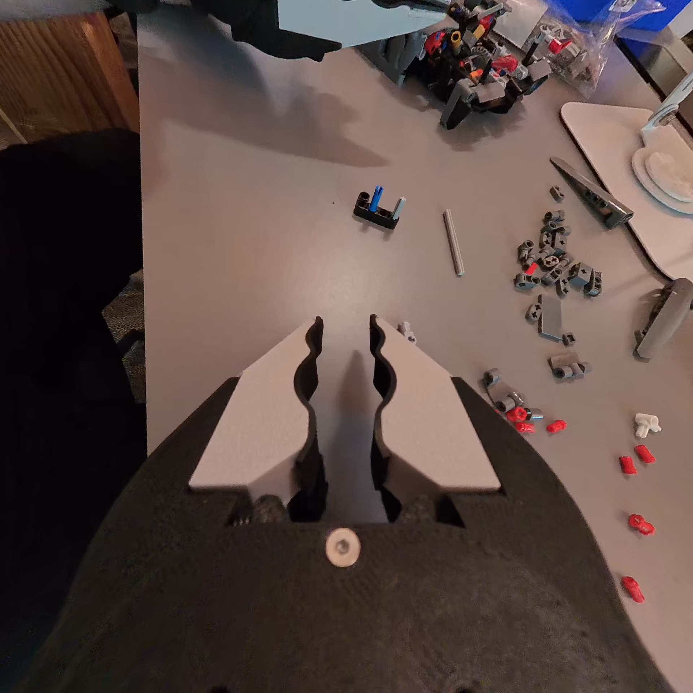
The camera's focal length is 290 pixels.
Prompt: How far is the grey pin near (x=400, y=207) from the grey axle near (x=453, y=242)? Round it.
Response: The distance is about 5 cm.

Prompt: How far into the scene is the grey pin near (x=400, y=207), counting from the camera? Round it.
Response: The camera is 19 cm from the grey pin near (x=400, y=207).

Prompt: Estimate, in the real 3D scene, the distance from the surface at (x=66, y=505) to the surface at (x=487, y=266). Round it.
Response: About 35 cm.

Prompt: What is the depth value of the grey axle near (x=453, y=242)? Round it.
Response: 21 cm, roughly.

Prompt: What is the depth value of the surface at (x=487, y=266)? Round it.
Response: It's about 21 cm away.

